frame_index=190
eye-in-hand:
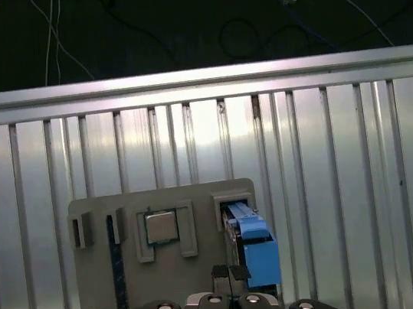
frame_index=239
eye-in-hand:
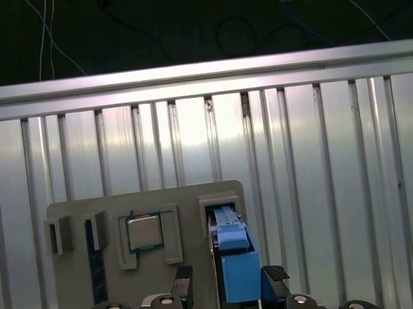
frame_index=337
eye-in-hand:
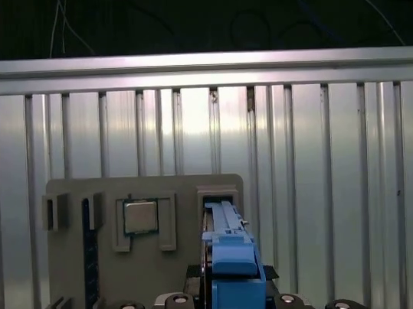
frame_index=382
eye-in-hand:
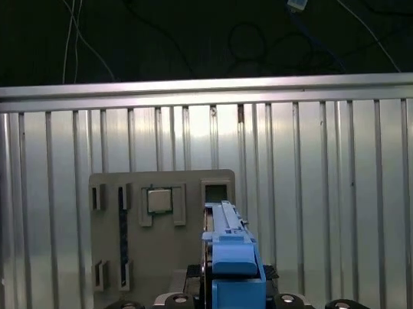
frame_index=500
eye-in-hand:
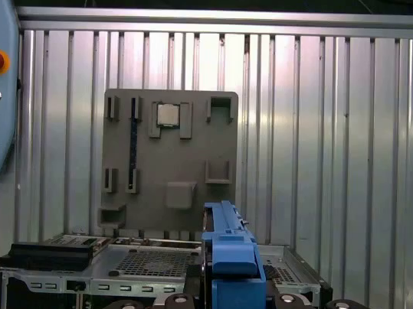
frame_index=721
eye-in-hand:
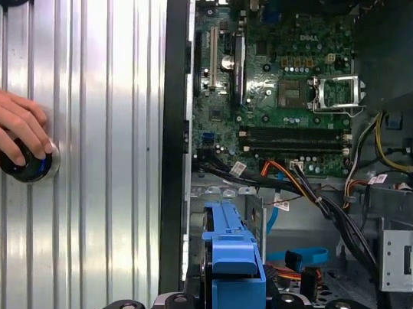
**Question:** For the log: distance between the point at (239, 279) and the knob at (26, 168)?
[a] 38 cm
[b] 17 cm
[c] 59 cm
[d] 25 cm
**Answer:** a

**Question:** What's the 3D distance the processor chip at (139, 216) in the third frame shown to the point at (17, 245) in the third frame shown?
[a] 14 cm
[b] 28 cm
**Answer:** a

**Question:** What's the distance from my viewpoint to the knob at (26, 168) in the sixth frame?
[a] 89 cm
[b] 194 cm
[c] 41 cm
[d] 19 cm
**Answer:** c

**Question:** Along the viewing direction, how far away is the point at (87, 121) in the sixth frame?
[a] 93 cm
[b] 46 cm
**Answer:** b

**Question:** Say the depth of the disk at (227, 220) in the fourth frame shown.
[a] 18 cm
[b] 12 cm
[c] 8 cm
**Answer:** a

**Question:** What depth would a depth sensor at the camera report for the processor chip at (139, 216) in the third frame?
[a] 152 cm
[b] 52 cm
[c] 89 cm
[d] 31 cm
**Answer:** d

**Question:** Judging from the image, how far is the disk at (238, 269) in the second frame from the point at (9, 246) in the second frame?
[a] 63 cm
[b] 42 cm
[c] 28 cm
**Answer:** c

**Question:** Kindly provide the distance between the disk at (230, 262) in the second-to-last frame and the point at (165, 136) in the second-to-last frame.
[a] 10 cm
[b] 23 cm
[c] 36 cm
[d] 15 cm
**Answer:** c

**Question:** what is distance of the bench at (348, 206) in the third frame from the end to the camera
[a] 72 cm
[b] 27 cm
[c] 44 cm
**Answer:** c

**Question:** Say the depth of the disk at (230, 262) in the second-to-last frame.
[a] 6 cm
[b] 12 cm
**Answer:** b

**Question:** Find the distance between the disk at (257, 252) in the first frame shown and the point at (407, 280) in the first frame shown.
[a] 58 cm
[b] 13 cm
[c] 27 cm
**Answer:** c

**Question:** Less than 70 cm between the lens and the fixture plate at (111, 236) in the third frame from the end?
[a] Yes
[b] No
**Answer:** a

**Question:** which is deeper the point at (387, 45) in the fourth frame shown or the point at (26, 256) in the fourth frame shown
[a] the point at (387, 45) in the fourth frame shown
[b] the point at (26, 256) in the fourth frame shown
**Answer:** a

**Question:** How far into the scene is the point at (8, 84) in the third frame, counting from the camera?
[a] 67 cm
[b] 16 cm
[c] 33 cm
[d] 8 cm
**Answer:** c

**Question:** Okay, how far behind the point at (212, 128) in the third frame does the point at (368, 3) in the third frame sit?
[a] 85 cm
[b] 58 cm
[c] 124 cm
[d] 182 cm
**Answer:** a

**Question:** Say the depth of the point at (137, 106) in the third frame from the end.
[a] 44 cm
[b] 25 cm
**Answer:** a

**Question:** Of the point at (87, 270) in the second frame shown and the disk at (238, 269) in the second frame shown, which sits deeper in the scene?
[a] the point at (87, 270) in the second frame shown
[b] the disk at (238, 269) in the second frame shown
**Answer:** a

